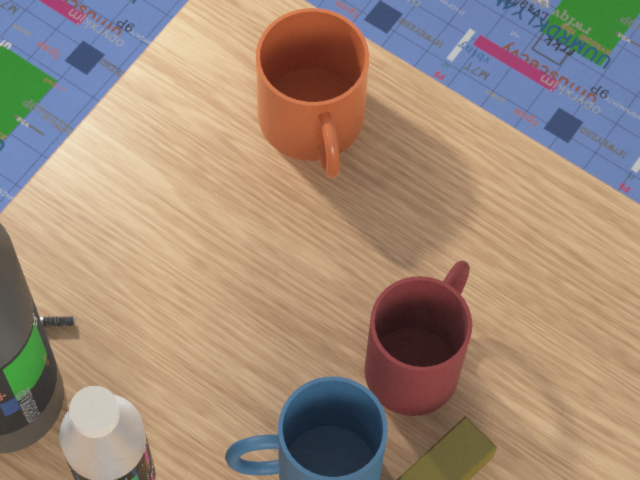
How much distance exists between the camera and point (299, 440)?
1164 millimetres

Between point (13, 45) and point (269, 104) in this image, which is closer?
point (269, 104)

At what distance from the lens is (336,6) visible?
2.162m

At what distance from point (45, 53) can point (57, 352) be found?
1000mm

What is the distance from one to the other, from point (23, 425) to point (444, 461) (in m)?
0.295

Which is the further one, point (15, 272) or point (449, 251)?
point (449, 251)

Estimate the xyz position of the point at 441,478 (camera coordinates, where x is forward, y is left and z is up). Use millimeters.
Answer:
(1129, -85, -167)

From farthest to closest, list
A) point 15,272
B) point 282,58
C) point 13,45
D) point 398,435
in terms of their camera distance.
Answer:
point 13,45 → point 282,58 → point 398,435 → point 15,272

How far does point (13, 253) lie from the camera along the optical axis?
0.971m

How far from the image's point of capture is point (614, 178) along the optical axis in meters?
2.060

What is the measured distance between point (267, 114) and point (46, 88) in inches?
36.62

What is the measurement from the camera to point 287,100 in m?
1.188

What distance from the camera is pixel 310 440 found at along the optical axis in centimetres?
116.4

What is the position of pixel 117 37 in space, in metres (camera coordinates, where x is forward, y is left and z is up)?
(2.136, 0.268, 0.268)

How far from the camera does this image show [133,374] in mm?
1187

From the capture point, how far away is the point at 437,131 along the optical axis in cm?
127.8

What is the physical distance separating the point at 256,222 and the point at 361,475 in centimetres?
26.0

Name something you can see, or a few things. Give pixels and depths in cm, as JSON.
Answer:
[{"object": "bottle", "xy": [105, 438], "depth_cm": 101.8}]
